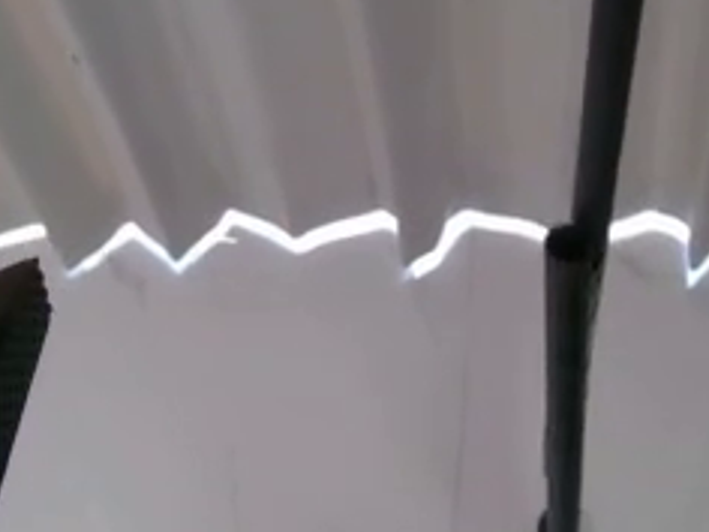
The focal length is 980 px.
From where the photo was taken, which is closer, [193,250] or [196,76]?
[196,76]

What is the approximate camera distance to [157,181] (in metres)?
1.393

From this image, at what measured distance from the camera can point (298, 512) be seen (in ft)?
4.059

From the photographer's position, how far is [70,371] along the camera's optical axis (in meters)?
1.410

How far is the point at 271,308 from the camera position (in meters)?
1.423

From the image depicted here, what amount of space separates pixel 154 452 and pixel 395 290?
0.407 meters

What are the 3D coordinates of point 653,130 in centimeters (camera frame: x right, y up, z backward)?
(38.1, 17.2, -126.7)

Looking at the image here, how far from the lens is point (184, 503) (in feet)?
4.154

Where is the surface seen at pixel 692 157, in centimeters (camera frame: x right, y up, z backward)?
(43.8, 13.9, -128.5)

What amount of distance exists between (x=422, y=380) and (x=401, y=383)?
2.9 cm

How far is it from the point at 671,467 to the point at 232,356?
0.605 meters

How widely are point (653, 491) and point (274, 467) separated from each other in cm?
47.9

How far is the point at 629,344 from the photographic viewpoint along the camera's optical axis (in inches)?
51.79

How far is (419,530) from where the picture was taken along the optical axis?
119.8cm

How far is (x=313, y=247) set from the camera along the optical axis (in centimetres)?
146.7

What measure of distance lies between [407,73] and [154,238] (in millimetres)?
477

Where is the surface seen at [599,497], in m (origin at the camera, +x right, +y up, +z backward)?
(0.294, -0.279, -1.169)

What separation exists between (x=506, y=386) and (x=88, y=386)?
1.936 feet

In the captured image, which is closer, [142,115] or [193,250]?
[142,115]

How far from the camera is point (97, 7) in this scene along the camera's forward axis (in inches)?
46.09
